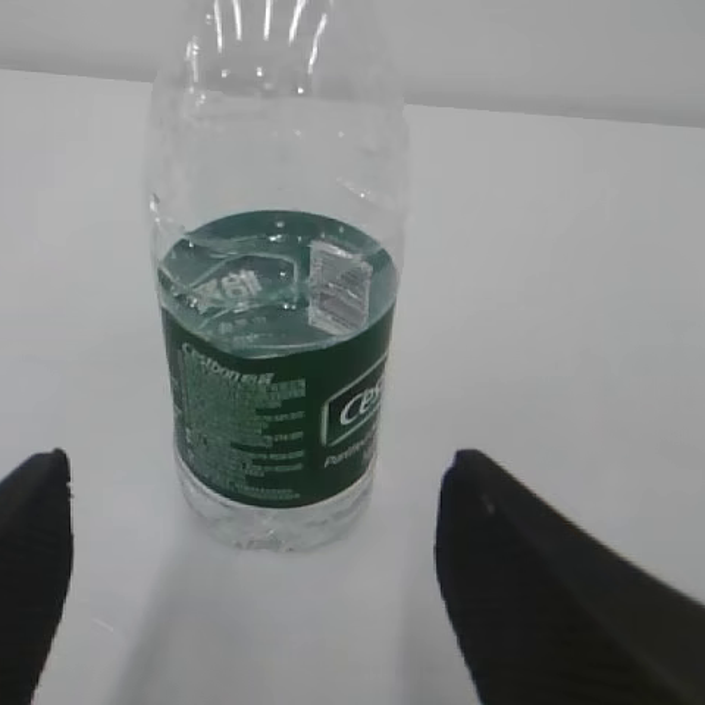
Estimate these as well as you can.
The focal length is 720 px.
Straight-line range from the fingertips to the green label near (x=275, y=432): 4.6 centimeters.
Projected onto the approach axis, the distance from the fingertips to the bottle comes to 31.1 centimeters.
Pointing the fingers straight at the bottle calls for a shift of 2.2 centimeters to the right and 0.2 centimeters up.
